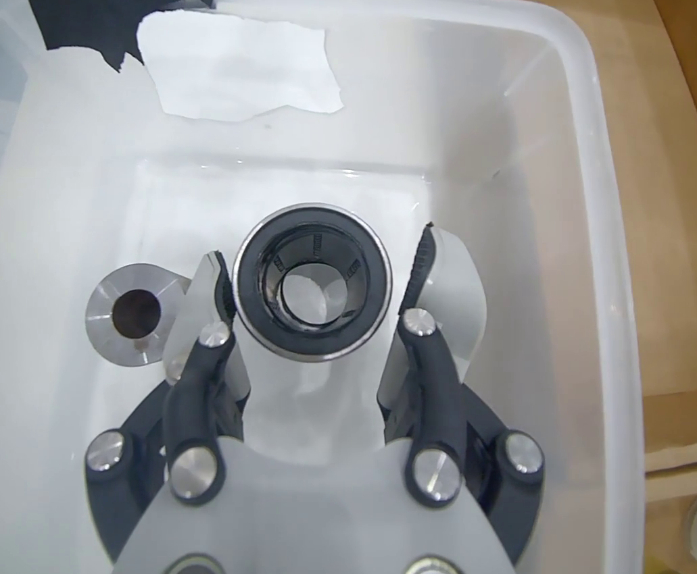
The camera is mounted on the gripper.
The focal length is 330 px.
From where this photo was taken, how far away is the polished flanged disc seen at (107, 333)?
A) 5 cm
B) 24 cm
C) 11 cm
D) 52 cm
C)

From where this photo was taken, how far away is the point at (523, 167)?
A) 11 cm
B) 7 cm
A)

From where this photo was taken, how far away is the point at (506, 335)?
A) 12 cm
B) 3 cm
C) 2 cm
D) 7 cm
A)

From where this photo was taken, how far away is the point at (105, 279)?
A) 49 cm
B) 11 cm
C) 24 cm
B)

From where this photo was taken, how far away is the point at (56, 139)?
A) 26 cm
B) 6 cm
C) 55 cm
D) 12 cm
D)

From where this photo was taken, how far away is the point at (115, 115)?
A) 13 cm
B) 9 cm
C) 32 cm
D) 21 cm
A)

